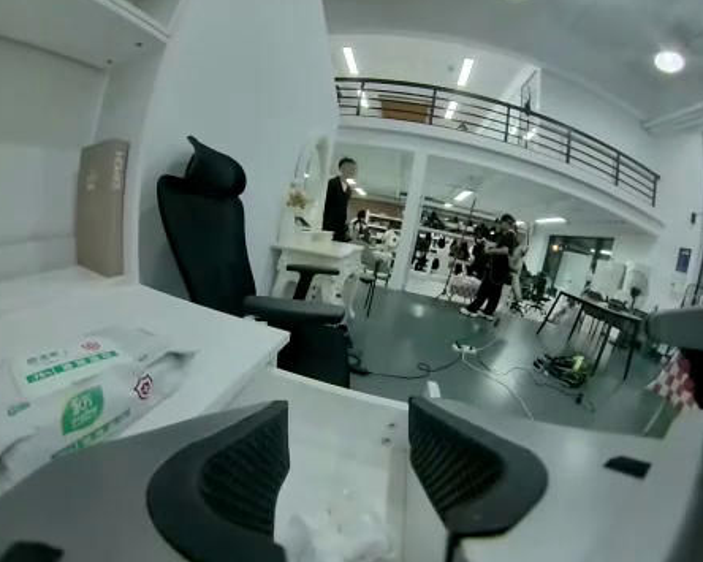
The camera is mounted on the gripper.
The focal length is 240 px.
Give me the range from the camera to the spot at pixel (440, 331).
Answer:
I'd say 250 centimetres.
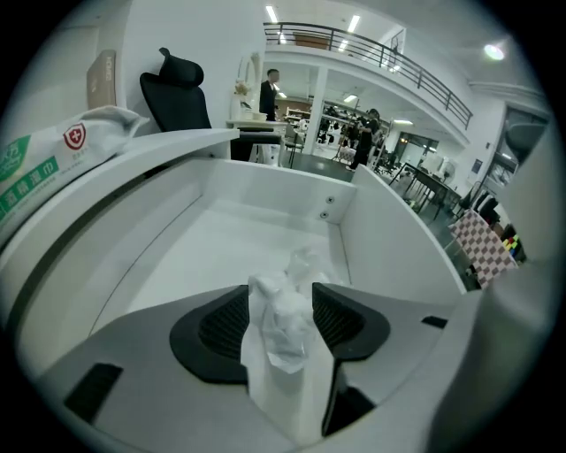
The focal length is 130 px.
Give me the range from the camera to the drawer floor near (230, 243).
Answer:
I'd say 18 centimetres.
